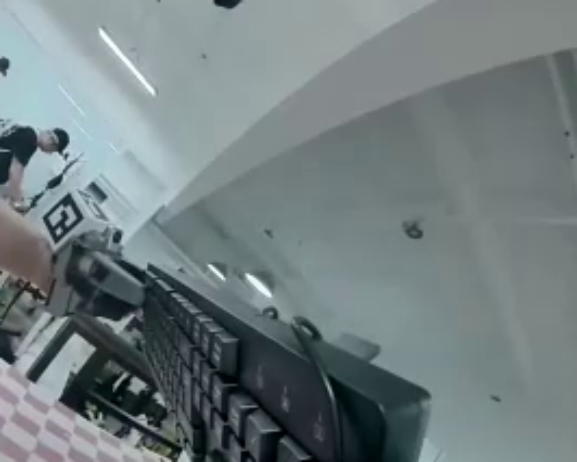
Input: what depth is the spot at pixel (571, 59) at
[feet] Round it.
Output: 5
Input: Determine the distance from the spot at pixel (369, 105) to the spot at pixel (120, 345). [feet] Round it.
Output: 4
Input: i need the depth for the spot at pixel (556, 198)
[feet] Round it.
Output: 7
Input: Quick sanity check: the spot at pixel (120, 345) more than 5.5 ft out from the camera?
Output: No
